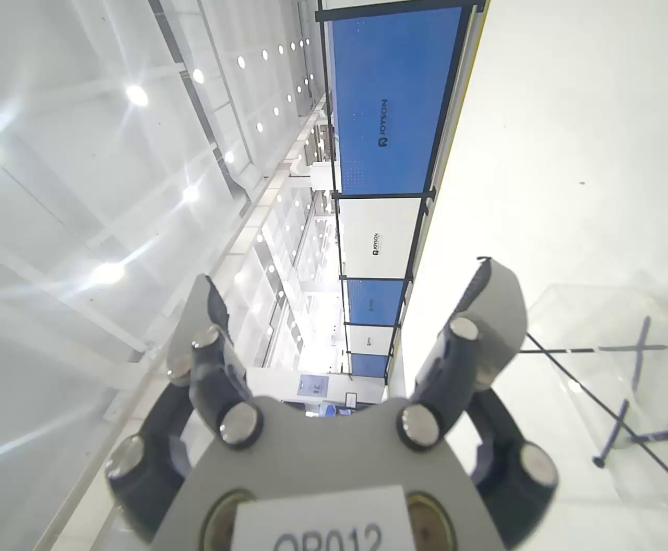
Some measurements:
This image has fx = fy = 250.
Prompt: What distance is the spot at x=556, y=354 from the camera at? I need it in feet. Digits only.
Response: 0.6

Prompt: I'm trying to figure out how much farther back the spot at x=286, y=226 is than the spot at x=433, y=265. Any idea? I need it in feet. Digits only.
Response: 20.5

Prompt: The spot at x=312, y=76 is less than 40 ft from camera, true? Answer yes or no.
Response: Yes

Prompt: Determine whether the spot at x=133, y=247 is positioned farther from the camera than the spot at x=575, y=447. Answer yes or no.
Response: Yes

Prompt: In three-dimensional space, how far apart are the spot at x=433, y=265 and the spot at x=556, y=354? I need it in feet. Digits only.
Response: 1.1

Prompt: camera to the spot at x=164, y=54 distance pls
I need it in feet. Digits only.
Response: 12.5

